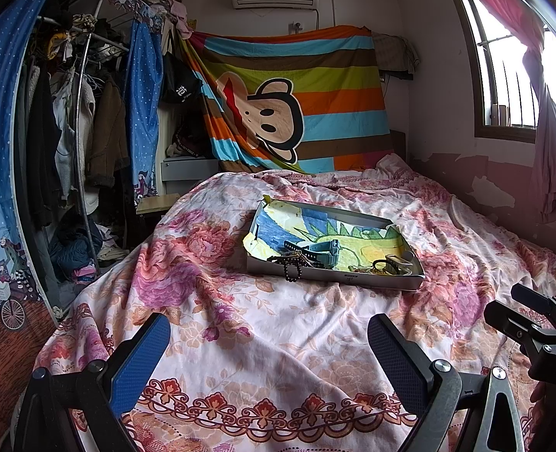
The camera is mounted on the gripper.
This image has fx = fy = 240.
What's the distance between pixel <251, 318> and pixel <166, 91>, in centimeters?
roughly 138.8 cm
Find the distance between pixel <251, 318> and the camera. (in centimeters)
roughly 29.9 cm
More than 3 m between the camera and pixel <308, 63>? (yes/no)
no
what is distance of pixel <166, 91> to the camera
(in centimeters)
roughly 112.7 cm
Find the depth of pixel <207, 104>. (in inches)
roughly 50.4 in
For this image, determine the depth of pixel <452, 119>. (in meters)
roughly 1.213 m
